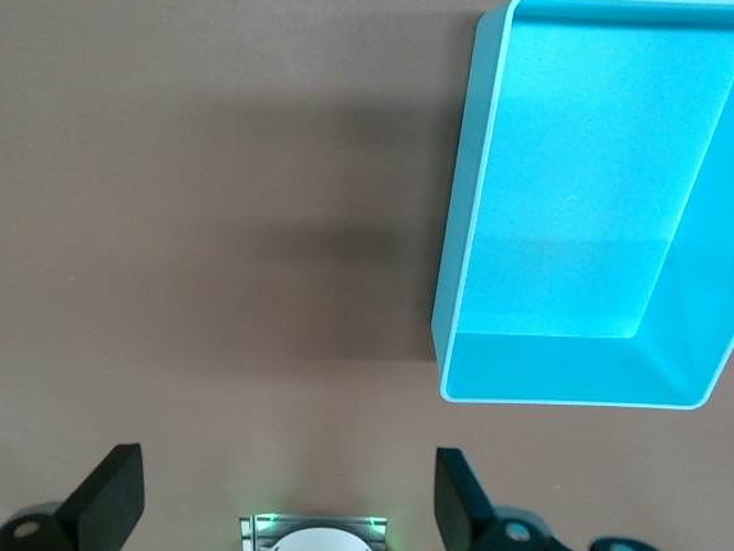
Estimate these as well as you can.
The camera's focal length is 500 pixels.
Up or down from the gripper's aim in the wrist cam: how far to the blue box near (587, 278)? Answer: up: 0.022 metres
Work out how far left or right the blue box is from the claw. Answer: right: 0.277 metres
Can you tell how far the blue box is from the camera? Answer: 0.498 metres
